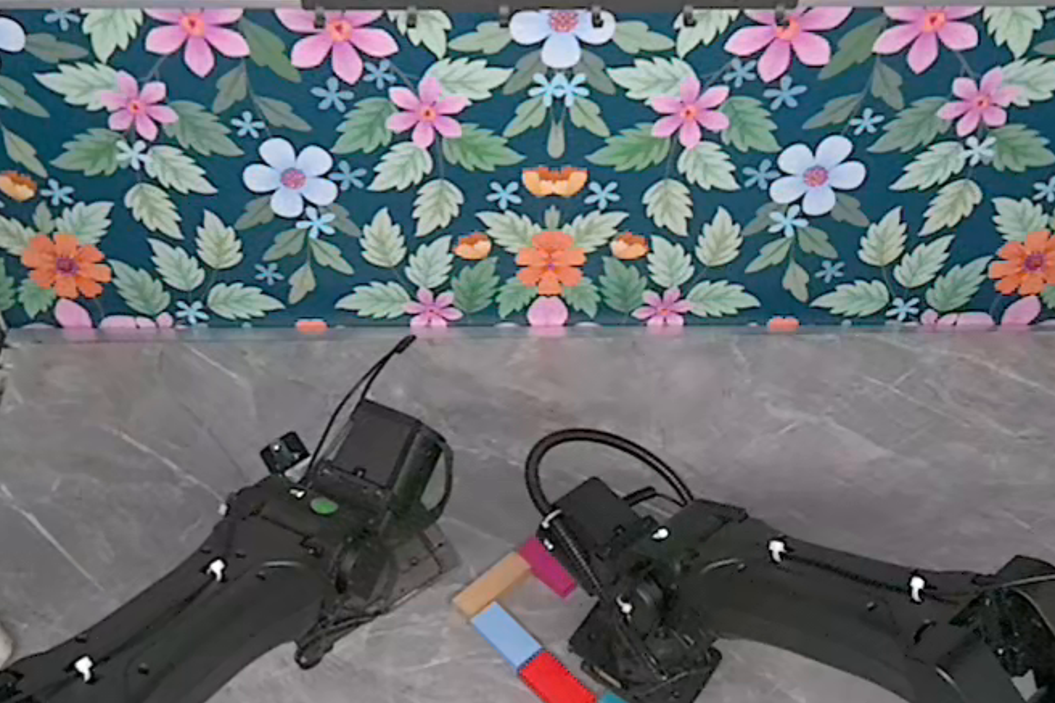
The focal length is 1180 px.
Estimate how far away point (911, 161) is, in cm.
110.7
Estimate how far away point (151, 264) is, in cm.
119.2
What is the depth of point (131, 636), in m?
0.54
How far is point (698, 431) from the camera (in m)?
1.15
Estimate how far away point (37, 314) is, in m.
1.25
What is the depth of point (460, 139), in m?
1.09
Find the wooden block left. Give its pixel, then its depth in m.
(470, 604), 1.014 m
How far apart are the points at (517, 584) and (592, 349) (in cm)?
30.3
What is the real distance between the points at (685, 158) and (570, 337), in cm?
23.6
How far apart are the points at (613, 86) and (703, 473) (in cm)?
36.6
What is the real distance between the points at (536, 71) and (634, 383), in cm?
32.7
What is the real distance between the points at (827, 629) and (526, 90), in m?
0.62
